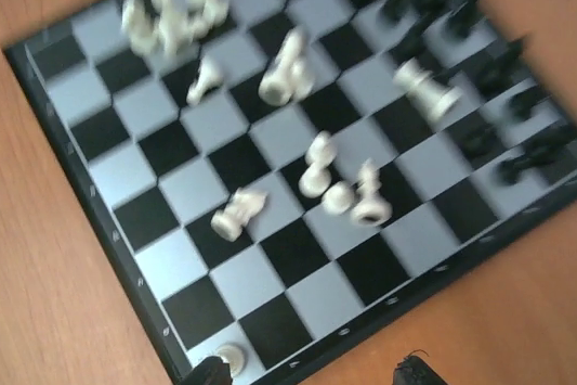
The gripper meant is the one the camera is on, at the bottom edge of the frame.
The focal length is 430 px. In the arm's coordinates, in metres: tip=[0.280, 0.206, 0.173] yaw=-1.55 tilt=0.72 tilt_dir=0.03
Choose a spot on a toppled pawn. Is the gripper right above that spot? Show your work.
Toppled pawn: pixel (227, 222)
Where the gripper would land: (313, 358)
Gap right in the picture: about -0.048 m
Gap up in the picture: about 0.070 m
Picture right, in the arm's axes = (cos(yaw), sin(yaw)) = (cos(-1.55), sin(-1.55)) = (0.021, -1.000)
Picture up, in the arm's axes = (-sin(yaw), cos(yaw)) = (1.000, 0.021)
Move = gap right * picture right + gap up * picture up = -0.048 * (0.021, -1.000) + 0.070 * (1.000, 0.021) = (0.069, 0.049) m
Target = tip + move = (0.280, 0.206) + (0.069, 0.049) = (0.349, 0.255) m
Distance to move = sqrt(0.069^2 + 0.049^2) = 0.085 m
Lined up (within 0.02 m)? 0.085 >= 0.02, so no
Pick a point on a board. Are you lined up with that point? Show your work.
Board: pixel (307, 283)
Where the gripper would land: (313, 358)
Gap right in the picture: about -0.004 m
Gap up in the picture: about 0.040 m
Picture right, in the arm's axes = (cos(yaw), sin(yaw)) = (cos(-1.55), sin(-1.55)) = (0.021, -1.000)
Picture up, in the arm's axes = (-sin(yaw), cos(yaw)) = (1.000, 0.021)
Move = gap right * picture right + gap up * picture up = -0.004 * (0.021, -1.000) + 0.040 * (1.000, 0.021) = (0.040, 0.005) m
Target = tip + move = (0.280, 0.206) + (0.040, 0.005) = (0.320, 0.211) m
Distance to move = sqrt(0.040^2 + 0.005^2) = 0.040 m
Lined up (within 0.02 m)? 0.040 >= 0.02, so no
